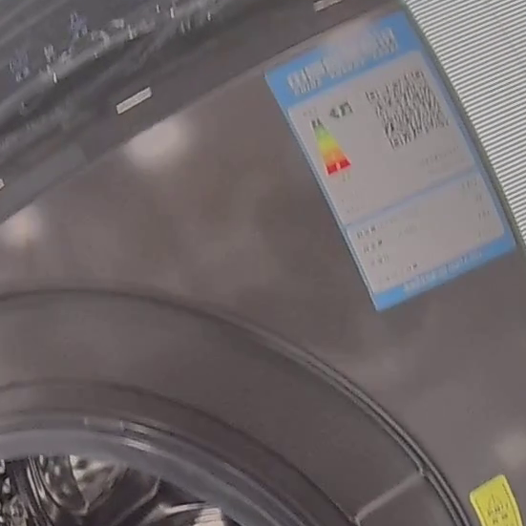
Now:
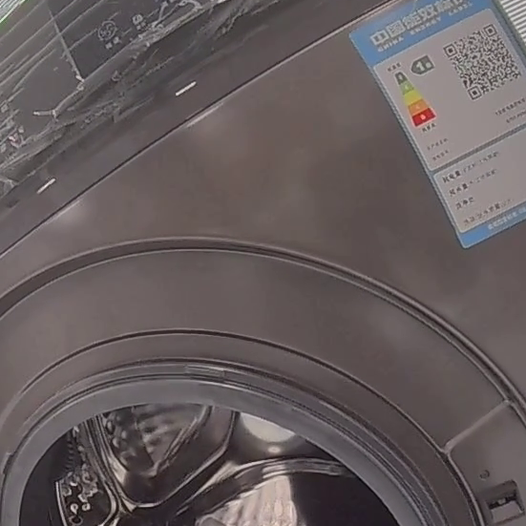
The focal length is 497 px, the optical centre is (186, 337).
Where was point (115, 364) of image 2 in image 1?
[17, 410]
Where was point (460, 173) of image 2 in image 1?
[376, 228]
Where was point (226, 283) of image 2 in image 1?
[128, 334]
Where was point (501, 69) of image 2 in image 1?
[427, 117]
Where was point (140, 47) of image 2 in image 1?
[48, 80]
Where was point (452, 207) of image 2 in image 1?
[365, 265]
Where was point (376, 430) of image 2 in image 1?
[282, 495]
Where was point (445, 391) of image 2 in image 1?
[356, 459]
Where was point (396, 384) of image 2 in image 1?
[304, 448]
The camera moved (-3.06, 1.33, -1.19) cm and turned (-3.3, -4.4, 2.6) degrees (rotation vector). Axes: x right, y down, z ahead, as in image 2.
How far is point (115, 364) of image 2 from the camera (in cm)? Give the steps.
In image 1: (17, 410)
Lens distortion: too large to triangulate
Depth by eye ~ 28.8 cm
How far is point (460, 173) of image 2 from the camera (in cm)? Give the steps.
In image 1: (376, 228)
Lens distortion: too large to triangulate
Depth by eye ~ 19.8 cm
